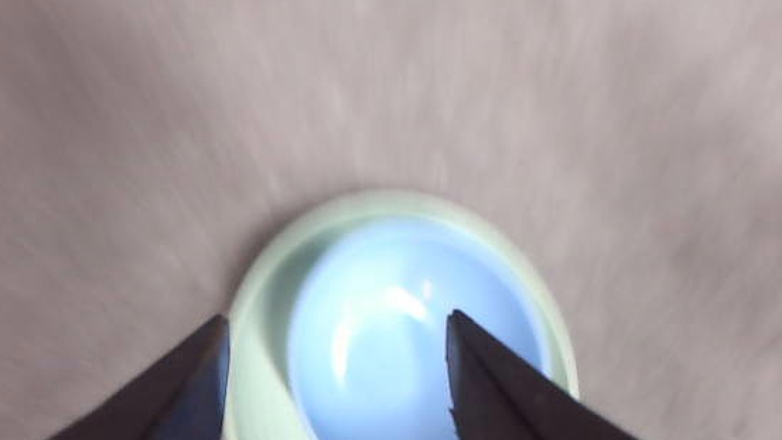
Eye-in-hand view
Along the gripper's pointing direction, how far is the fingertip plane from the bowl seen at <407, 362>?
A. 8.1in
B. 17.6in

A

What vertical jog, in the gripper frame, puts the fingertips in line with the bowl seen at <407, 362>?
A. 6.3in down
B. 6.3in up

A

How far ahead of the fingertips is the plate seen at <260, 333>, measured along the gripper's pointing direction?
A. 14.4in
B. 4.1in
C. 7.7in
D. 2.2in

C

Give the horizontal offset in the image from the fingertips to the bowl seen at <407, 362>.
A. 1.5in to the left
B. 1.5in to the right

B

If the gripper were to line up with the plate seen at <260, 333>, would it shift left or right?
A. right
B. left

B

